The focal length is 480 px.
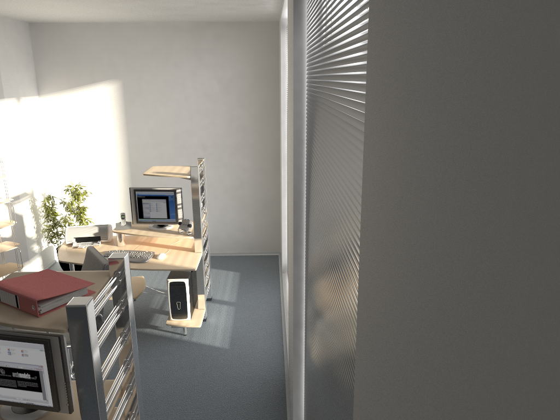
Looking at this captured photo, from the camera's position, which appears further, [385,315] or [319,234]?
[319,234]

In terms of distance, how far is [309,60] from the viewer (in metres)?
2.35

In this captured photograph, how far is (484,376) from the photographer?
0.29m

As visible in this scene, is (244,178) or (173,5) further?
(244,178)

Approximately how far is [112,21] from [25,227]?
2623mm

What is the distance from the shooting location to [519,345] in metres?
0.25

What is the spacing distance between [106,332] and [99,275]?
293mm

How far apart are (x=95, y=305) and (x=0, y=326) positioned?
11.8ft

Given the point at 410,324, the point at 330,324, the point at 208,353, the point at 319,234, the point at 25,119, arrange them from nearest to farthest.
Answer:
1. the point at 410,324
2. the point at 330,324
3. the point at 319,234
4. the point at 208,353
5. the point at 25,119

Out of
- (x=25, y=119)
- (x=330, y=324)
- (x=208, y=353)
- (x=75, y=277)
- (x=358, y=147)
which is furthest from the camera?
(x=25, y=119)

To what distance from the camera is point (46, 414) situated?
2.17 metres

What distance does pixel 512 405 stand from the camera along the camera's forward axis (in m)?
0.26

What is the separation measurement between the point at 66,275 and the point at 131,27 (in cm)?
457

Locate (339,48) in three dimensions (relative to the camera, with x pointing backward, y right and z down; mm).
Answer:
(-1326, 164, -442)

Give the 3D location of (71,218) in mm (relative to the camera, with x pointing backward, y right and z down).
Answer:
(-5899, -2538, 103)

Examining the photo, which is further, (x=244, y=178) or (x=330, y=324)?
(x=244, y=178)

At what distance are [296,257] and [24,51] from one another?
4.74 m

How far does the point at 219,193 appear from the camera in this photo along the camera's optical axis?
252 inches

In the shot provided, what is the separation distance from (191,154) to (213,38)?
4.79 ft

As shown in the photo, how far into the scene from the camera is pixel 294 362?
3.01m

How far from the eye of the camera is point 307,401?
108 inches

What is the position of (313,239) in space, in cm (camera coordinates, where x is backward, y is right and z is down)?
(-225, 15, 14)

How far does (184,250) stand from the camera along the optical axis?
4682mm
